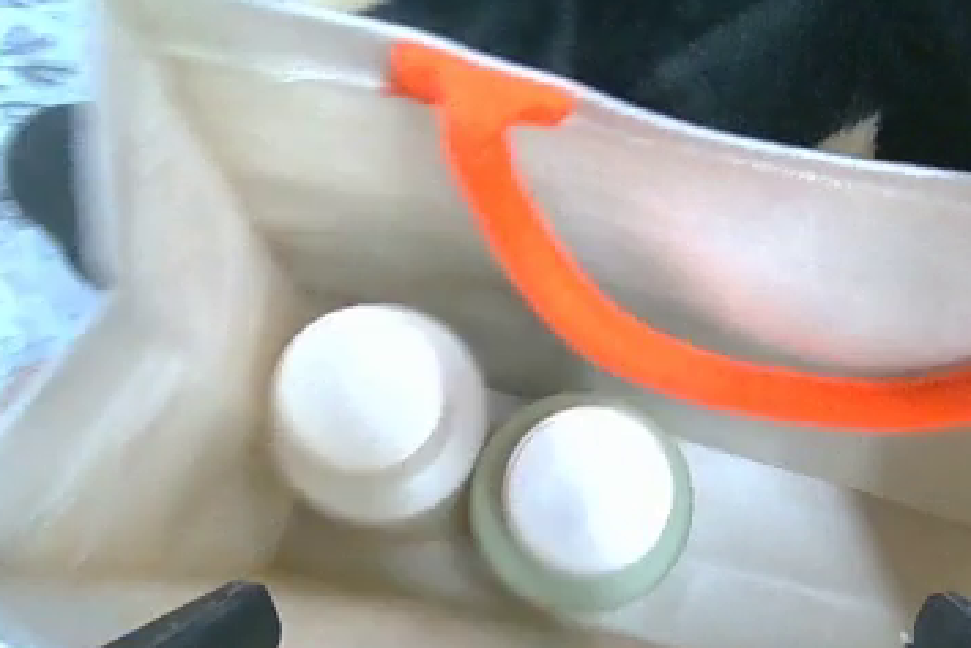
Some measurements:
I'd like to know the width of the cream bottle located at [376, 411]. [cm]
Approx. 6.0 centimetres

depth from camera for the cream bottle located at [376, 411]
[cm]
Approx. 29.3 centimetres

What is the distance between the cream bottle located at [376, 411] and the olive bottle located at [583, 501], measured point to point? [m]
Approx. 0.062 metres

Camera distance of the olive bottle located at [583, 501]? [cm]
Approx. 29.3 centimetres

